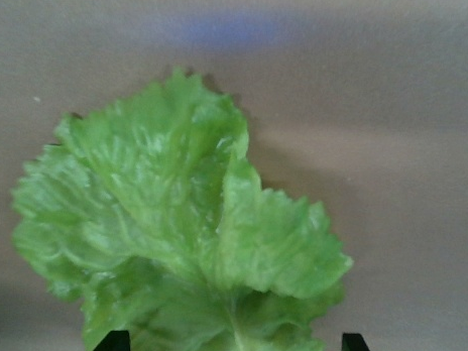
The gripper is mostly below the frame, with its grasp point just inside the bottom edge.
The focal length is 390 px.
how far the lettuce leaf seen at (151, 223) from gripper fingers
approximately 65 millimeters
